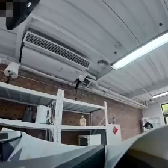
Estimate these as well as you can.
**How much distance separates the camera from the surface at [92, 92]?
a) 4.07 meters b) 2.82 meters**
b)

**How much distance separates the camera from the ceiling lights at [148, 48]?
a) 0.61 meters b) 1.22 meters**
b)

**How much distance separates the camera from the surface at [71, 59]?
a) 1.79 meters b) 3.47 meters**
a)

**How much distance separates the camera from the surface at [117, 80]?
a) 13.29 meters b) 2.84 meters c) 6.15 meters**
b)

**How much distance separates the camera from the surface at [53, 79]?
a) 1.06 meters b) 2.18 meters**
b)

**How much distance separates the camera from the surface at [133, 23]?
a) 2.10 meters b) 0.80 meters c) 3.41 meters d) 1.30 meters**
d)

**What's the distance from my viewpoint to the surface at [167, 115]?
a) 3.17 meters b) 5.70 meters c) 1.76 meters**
a)

